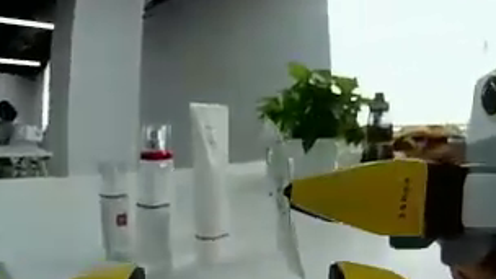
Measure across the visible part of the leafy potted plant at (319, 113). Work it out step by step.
Actual size ≈ 27.3 cm
Opposite edges: (281, 136), (357, 91)
Apparent size = √((357 − 281)² + (136 − 91)²) = 88 px
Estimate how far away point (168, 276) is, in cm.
34.3
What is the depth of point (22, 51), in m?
4.563
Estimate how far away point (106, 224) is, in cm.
37.8
